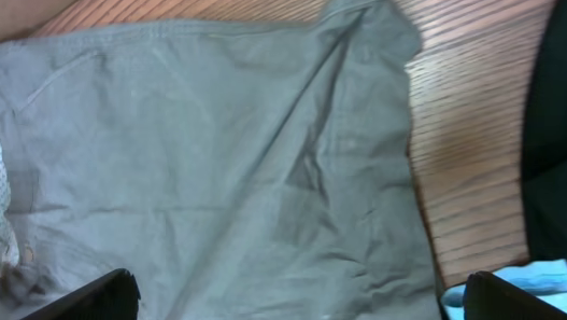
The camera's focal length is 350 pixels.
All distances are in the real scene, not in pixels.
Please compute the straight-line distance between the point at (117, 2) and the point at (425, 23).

265 mm

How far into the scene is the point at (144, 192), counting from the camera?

339 mm

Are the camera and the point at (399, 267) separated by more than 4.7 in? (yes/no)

Yes

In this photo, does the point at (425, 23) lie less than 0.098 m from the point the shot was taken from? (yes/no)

No

